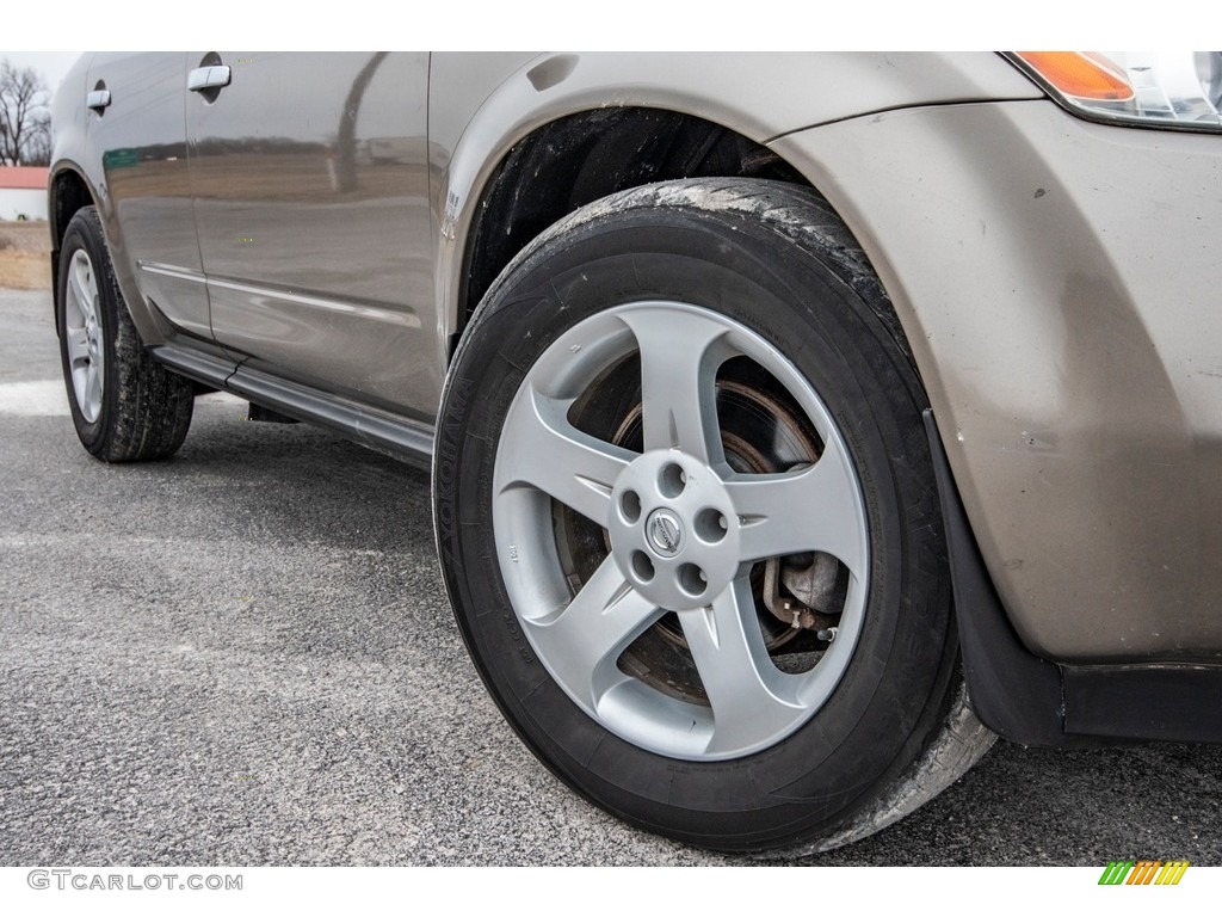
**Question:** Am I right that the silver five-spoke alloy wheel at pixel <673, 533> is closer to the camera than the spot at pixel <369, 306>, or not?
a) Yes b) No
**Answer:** a)

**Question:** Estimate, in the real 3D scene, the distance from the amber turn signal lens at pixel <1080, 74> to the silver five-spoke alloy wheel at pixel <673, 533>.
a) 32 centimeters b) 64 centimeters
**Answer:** b)

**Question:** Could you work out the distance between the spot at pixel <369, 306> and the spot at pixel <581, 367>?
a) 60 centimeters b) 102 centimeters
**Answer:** a)

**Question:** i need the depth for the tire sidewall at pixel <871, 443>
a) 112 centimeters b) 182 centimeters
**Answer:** b)

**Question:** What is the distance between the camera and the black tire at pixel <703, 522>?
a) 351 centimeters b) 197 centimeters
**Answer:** b)

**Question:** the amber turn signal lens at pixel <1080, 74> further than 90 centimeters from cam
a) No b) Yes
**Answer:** b)

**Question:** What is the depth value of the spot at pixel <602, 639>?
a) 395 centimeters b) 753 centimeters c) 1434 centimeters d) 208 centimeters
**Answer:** d)

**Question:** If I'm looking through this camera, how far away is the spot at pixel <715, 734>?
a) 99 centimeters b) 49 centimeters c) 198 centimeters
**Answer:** c)

